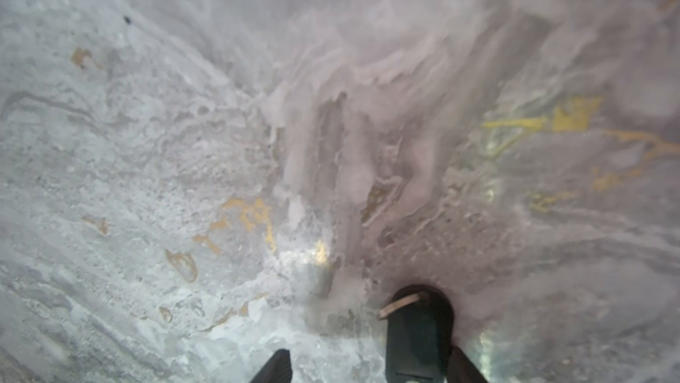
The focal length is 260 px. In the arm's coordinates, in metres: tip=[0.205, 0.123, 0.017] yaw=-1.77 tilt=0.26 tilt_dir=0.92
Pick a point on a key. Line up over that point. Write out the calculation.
Key: at (417, 350)
Where the gripper would land: (367, 343)
Offset right in the image: about 0.019 m
Offset up in the image: about 0.006 m (measured in the arm's xy plane; from this camera angle, the point appears below the landing spot)
Image right, in the arm's axes = (cos(yaw), sin(yaw)) = (cos(-1.77), sin(-1.77)) = (-0.198, -0.980)
Image up, in the arm's axes = (-sin(yaw), cos(yaw)) = (0.980, -0.198)
Move = offset right * image right + offset up * image up = 0.019 * (-0.198, -0.980) + 0.006 * (0.980, -0.198) = (0.002, -0.020) m
Goal = tip + move = (0.205, 0.123) + (0.002, -0.020) = (0.207, 0.103) m
Distance to move = sqrt(0.002^2 + (-0.020)^2) = 0.02010 m
Lined up before moving (within 0.02 m)? 0.02010 >= 0.02, so no
